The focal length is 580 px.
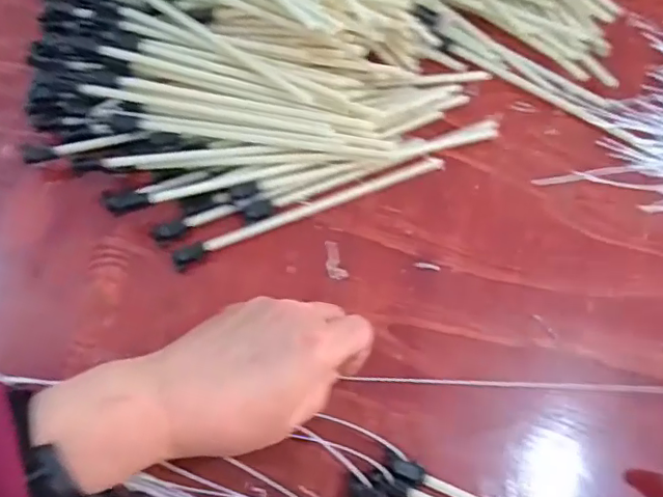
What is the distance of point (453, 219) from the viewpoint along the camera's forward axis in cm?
40.6

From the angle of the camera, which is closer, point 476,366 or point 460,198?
point 476,366

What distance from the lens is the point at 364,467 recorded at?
325 mm

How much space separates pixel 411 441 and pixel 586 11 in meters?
0.357

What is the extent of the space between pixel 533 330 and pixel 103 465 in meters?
0.268

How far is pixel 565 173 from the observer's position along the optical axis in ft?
1.390

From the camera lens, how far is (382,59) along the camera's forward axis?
0.445 meters

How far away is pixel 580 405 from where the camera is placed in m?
0.357

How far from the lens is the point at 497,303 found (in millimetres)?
384

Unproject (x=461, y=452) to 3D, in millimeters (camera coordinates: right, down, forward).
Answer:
(78, 123, 348)

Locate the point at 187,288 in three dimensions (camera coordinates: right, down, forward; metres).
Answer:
(-0.096, 0.027, 0.377)

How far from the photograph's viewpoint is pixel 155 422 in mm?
257

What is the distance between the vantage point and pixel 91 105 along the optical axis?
0.403 metres

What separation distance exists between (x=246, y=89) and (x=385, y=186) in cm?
11.9

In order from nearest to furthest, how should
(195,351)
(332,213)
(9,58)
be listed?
(195,351)
(332,213)
(9,58)

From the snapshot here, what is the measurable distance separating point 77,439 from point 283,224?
200 mm

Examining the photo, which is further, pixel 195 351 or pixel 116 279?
pixel 116 279

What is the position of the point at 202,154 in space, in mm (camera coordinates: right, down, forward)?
(-91, -66, 403)

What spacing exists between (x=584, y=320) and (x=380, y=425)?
150mm

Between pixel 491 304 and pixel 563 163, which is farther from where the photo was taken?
pixel 563 163

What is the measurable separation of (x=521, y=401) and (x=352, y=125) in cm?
21.3

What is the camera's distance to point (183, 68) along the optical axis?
0.405m

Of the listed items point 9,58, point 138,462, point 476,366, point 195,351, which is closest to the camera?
point 138,462
